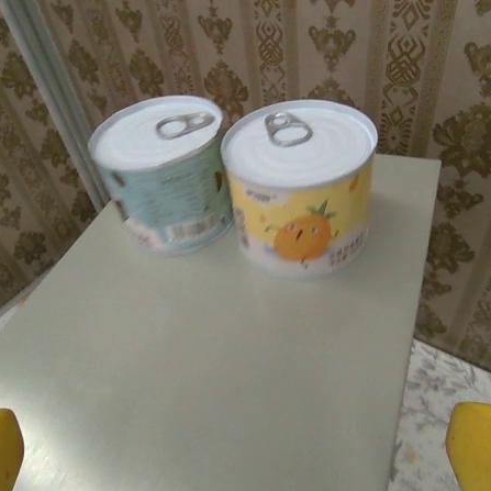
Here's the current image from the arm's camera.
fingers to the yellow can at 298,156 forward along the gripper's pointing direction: 13.5 cm.
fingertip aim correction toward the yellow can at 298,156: Right: 3.2 cm; up: 3.2 cm.
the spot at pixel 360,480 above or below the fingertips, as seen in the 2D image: Below.
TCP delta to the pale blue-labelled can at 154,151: Left: 4.0 cm; up: 3.0 cm; forward: 16.1 cm.
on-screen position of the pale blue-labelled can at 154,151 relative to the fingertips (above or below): Above.
